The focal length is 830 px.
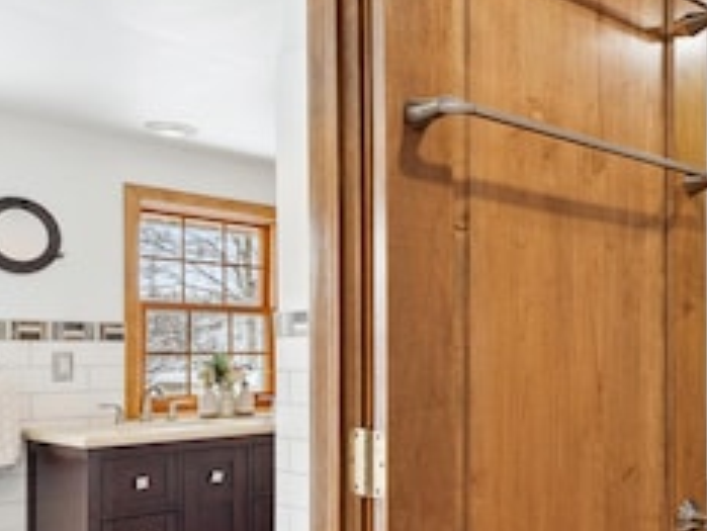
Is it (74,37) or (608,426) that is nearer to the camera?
(608,426)

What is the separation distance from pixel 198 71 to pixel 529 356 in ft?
7.66

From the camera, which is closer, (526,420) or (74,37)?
(526,420)

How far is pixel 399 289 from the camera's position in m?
1.23

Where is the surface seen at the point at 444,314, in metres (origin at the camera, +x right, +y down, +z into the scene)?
(0.15, 0.08, 1.27)

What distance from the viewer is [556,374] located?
1.38 meters

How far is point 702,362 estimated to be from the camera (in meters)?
1.61

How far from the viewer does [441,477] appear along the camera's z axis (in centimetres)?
124

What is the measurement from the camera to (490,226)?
1.34 meters

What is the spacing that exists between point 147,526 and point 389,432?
270cm

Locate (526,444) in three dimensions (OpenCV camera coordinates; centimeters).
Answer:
(29, 30, 133)

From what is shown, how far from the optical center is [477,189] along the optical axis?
134 cm

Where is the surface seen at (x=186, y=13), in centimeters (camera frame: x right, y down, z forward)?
(-45, -75, 287)

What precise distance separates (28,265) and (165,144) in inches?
33.8

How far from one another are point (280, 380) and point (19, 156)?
2.45 meters

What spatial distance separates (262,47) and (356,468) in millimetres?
2115

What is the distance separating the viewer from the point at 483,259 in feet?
4.36

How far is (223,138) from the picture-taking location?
4.36 m

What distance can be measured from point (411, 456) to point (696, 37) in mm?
1088

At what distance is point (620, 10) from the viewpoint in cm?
156
